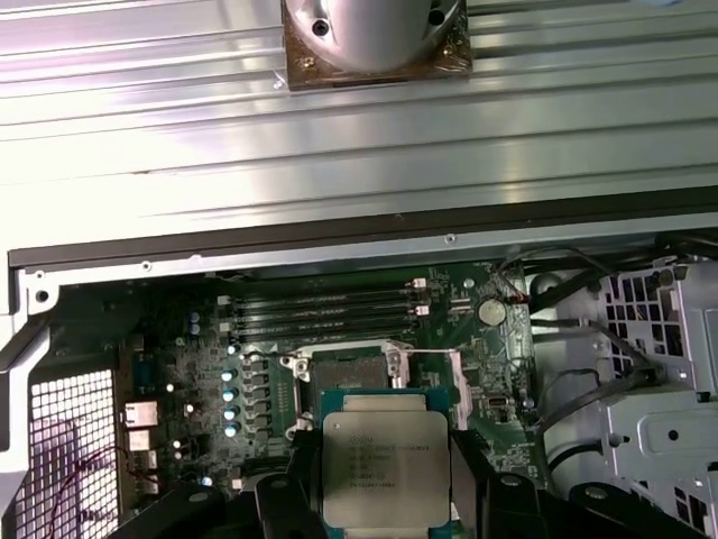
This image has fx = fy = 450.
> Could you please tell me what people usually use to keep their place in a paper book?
A bookmark
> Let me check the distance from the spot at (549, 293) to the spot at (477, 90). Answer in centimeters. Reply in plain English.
Straight-line distance, the spot at (549, 293) to the spot at (477, 90): 18.6 centimeters.
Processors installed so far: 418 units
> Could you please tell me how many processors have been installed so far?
So far, 418 units have been installed.
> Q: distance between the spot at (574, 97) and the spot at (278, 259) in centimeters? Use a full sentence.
Measured point to point, the spot at (574, 97) and the spot at (278, 259) are 32.6 centimeters apart.
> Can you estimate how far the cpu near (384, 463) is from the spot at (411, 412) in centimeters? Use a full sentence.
The actual distance between the spot at (411, 412) and the cpu near (384, 463) is close to 1.9 centimeters.
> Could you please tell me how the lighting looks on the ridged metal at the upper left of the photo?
Very bright and overexposed
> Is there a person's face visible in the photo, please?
No, there is no face visible in the photo.
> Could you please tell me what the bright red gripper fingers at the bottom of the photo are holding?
The fingers are black; they hold a processor chip
